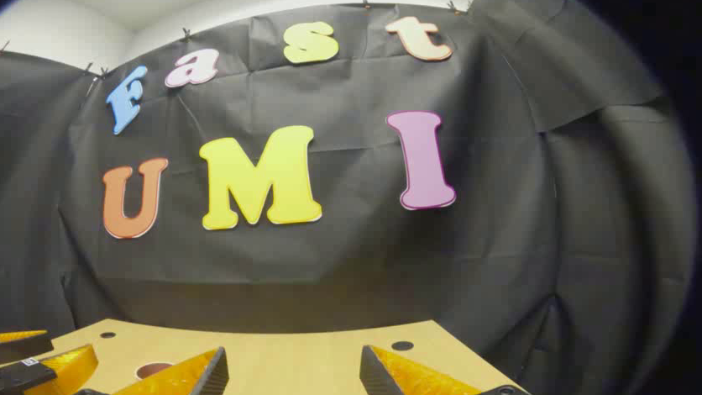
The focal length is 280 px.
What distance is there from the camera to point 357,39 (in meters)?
0.824

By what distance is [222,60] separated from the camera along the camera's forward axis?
0.830m

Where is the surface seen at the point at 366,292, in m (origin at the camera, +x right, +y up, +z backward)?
(0.049, -0.281, -0.677)

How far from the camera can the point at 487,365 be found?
15.32 inches

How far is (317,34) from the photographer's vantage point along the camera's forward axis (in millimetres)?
836

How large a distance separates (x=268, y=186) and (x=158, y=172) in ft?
1.356

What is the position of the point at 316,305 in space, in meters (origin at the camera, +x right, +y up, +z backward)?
(-0.086, -0.327, -0.666)

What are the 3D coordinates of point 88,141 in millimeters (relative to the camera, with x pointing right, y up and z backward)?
(-1114, 350, -730)

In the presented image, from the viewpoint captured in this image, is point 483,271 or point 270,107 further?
point 270,107

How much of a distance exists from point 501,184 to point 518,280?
0.317 m

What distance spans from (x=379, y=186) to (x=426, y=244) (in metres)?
0.210

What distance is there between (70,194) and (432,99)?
141.3 cm

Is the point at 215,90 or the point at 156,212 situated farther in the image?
the point at 215,90

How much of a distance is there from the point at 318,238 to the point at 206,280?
355 mm

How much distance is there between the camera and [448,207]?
0.689 meters

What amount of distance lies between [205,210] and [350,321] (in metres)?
0.561

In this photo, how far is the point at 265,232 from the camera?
27.65 inches

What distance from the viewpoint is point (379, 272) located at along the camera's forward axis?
26.78 inches

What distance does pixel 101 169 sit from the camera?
72.7cm

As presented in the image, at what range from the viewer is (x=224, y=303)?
0.642 metres

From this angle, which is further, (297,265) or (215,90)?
(215,90)
